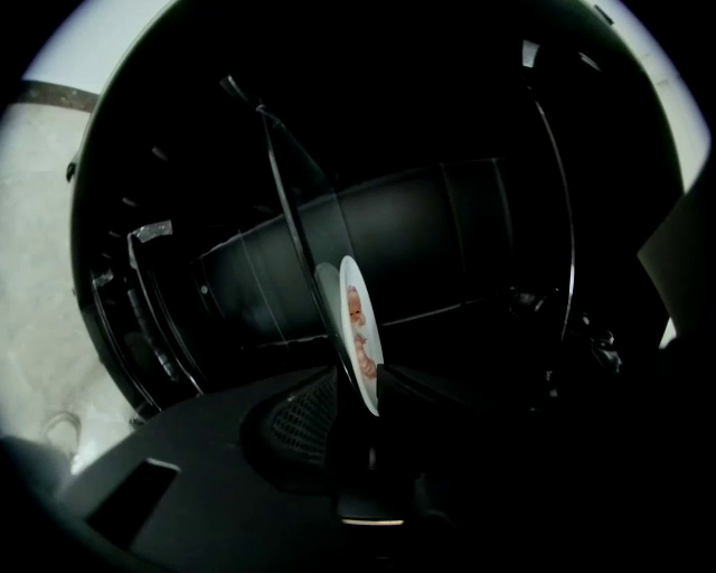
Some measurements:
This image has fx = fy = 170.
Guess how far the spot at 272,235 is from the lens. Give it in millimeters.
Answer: 321
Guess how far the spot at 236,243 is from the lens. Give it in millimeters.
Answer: 332
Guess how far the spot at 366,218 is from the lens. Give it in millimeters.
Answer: 294
